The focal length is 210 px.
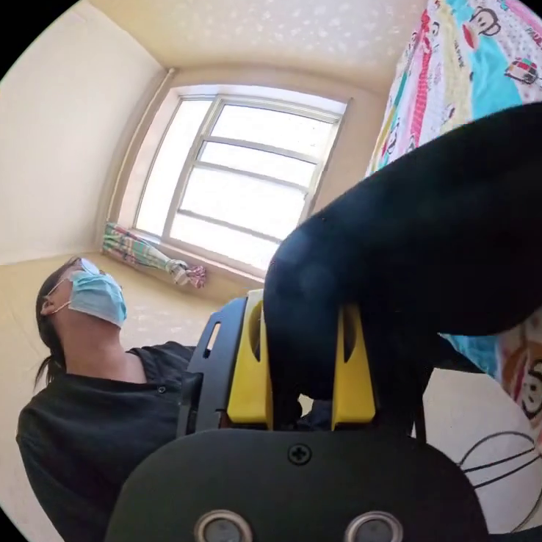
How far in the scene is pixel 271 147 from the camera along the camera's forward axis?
2221 mm

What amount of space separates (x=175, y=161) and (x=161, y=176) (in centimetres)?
30.1

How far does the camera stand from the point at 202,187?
2.48 m

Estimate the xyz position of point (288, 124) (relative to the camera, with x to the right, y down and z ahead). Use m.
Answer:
(0.158, -1.776, 2.168)

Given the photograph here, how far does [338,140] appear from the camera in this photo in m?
1.84

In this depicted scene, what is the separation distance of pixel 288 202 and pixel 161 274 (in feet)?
5.59

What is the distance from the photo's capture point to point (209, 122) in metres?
2.37

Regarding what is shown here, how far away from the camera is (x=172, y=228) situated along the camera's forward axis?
262.3cm

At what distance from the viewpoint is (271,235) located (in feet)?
7.56

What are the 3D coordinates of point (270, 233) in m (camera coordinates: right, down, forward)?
(-0.009, -0.424, 2.307)

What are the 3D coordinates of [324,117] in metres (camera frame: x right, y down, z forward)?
(0.558, -1.841, 2.046)

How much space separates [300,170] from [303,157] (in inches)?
6.06

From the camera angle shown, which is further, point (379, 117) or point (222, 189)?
point (222, 189)

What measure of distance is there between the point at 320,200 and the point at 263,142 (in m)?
1.08

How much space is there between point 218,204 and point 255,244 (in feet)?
2.30

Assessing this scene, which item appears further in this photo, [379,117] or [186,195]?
[186,195]

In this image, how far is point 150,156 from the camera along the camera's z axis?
2.59 metres

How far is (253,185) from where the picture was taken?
91.21 inches

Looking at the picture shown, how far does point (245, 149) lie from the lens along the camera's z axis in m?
2.31

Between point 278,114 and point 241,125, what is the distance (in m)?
0.48
